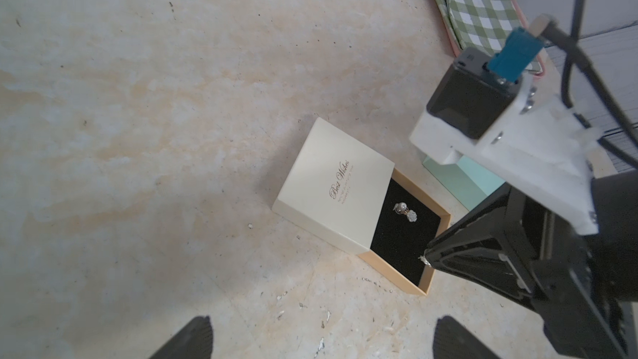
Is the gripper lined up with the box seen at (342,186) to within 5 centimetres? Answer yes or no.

Yes

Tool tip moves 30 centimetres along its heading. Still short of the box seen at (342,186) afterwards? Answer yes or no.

No

